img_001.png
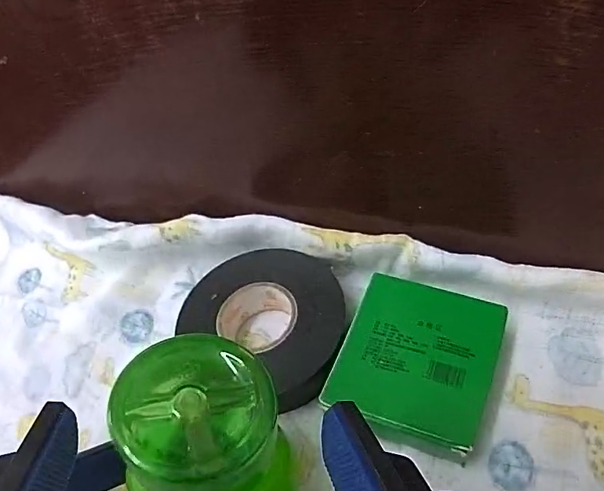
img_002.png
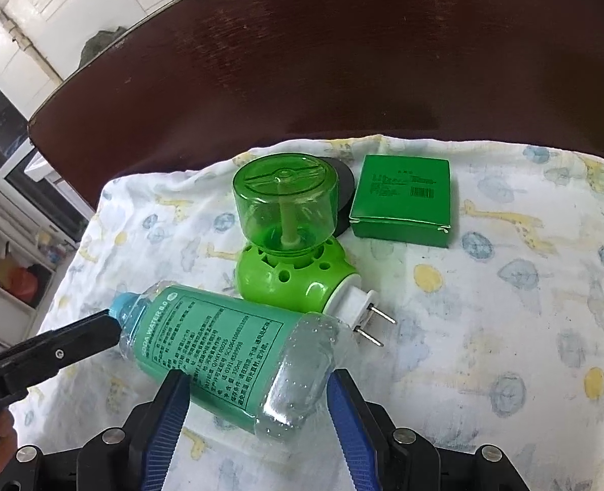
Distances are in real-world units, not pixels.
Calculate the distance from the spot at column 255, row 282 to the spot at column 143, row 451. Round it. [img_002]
Looks like 10cm.

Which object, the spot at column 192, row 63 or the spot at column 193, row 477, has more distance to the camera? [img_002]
the spot at column 192, row 63

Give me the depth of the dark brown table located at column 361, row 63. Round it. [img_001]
Close to 15cm.

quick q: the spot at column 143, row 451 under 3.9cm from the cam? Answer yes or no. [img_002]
no

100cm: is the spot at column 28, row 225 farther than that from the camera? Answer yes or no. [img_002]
yes

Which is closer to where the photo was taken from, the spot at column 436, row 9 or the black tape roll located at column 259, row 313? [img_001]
The spot at column 436, row 9, it seems.

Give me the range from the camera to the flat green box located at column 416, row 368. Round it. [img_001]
That's 17cm.

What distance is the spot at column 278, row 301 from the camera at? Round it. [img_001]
Estimated at 20cm.

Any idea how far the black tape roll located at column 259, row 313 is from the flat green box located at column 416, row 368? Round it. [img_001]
Straight line: 7cm.

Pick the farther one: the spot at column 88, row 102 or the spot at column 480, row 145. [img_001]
The farther one is the spot at column 88, row 102.

